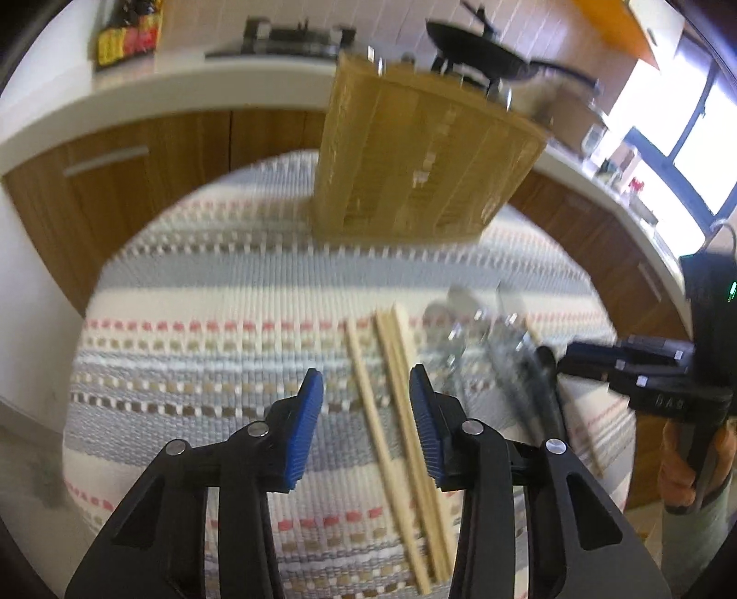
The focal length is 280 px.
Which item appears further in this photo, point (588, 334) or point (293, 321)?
point (588, 334)

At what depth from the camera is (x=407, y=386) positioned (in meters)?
0.18

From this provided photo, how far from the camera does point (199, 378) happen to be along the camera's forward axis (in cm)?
14.8

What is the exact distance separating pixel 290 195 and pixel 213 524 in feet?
0.90

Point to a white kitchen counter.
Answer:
(184, 92)

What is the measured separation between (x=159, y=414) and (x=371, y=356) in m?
0.14

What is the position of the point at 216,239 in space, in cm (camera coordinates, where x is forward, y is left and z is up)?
(20.5, 12.4, 5.4)

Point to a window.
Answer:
[691,138]

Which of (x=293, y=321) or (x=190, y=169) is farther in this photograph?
(x=190, y=169)

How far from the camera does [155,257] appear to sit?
0.588 feet

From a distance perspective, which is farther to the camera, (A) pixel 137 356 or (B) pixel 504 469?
(A) pixel 137 356

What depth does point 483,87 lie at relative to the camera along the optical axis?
0.50 m

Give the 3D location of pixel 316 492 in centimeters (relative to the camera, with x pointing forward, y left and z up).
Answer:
(13.3, 2.9, -10.5)

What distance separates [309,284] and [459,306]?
0.418ft

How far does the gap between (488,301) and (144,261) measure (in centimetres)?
30.5

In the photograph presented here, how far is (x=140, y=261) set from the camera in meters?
0.17

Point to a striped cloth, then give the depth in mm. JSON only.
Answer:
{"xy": [221, 322], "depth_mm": 171}

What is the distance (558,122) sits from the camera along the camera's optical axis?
2.472ft

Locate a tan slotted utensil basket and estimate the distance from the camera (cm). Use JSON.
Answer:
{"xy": [414, 152], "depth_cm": 17.3}

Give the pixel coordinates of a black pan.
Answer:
(484, 36)

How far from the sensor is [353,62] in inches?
4.92

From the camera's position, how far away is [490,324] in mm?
236
